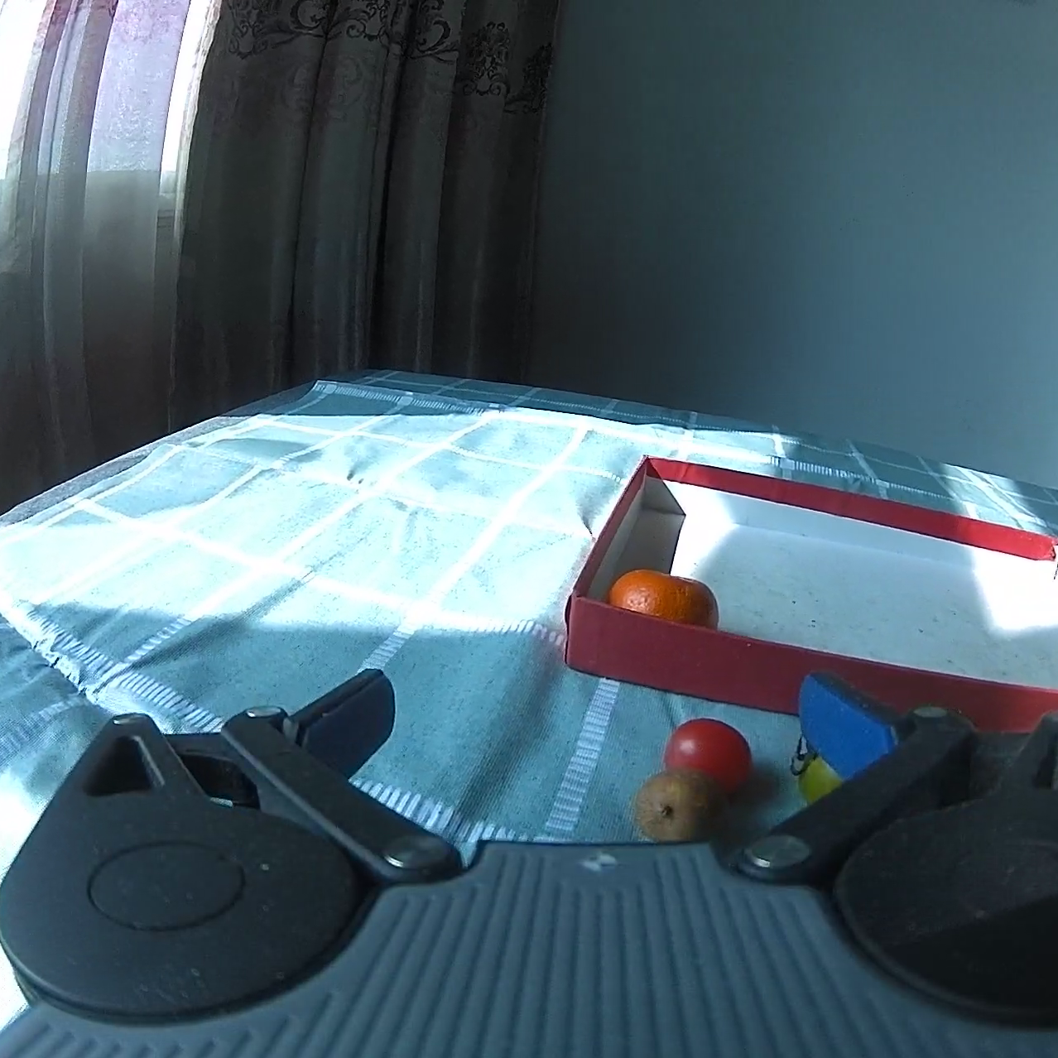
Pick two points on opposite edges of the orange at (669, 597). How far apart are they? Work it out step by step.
Physical size ~ 4.4 cm
Opposite edges: (612, 582), (717, 610)
Apparent size = sqrt((717 - 612)**2 + (610 - 582)**2) = 109 px
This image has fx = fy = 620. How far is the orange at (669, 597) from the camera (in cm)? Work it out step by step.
Distance = focal length * physical size / apparent size = 620 * 4.4 / 109 = 25.0 cm
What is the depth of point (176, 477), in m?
0.356
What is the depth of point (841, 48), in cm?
88.7
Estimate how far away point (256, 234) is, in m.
0.739
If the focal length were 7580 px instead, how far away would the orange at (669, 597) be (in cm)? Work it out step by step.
Distance = focal length * physical size / apparent size = 7580 * 4.4 / 109 = 306.0 cm
